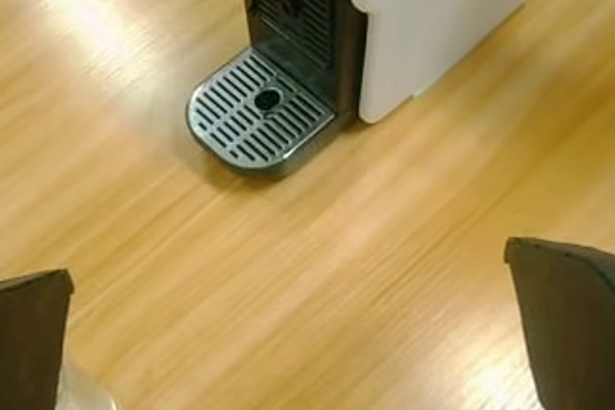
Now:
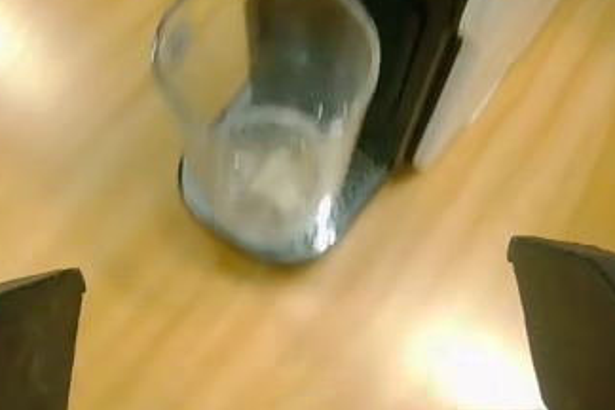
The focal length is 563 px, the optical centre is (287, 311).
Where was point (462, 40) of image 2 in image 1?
[366, 15]
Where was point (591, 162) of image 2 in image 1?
[511, 133]
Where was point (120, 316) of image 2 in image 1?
[134, 199]
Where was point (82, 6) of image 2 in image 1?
out of view
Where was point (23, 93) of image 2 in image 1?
[99, 47]
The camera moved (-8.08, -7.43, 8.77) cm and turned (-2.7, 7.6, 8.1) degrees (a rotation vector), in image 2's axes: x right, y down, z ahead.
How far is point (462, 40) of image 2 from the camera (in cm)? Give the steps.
Same point in image 1: (366, 15)
Lens distortion: small
With the camera's turn undone = (366, 15) rotated by (2.7, -7.6, -8.1) degrees = (247, -21)
Shift in x = 247 − 462 = -215 px
Pixels from centre = 247 − 287 = -40 px
Depth = (focal length × move right − pixels from centre × move ahead) ÷ shift = (563 × (-8.08) − (-40) × 8.77) ÷ (-215) = (-4549.04 − (-350.8)) ÷ (-215) = -4198.24 ÷ (-215) = 19.5 cm
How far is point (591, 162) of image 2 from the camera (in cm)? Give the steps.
Same point in image 1: (511, 133)
Lens distortion: small
With the camera's turn undone = (511, 133) rotated by (2.7, -7.6, -8.1) degrees = (404, 87)
Shift in x = 404 − 591 = -187 px
Pixels from centre = 404 − 287 = 117 px
Depth = (focal length × move right − pixels from centre × move ahead) ÷ shift = (563 × (-8.08) − 117 × 8.77) ÷ (-187) = (-4549.04 − 1026.09) ÷ (-187) = -5575.13 ÷ (-187) = 29.8 cm
